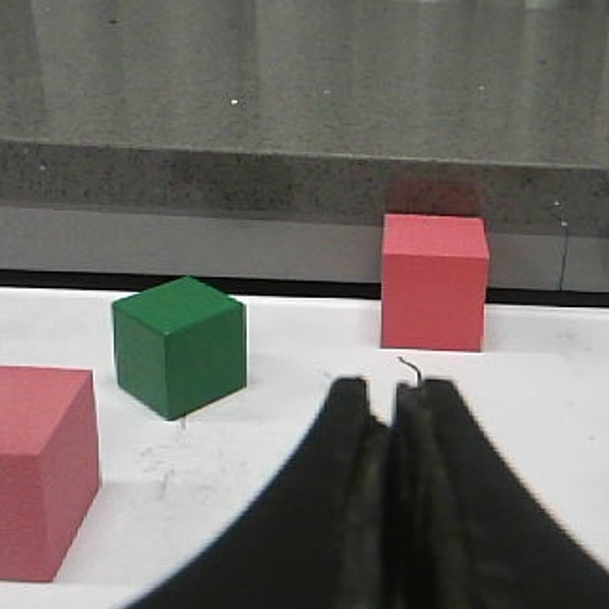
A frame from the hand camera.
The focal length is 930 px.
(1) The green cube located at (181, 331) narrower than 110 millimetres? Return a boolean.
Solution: true
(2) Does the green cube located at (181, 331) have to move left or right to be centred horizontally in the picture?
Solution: right
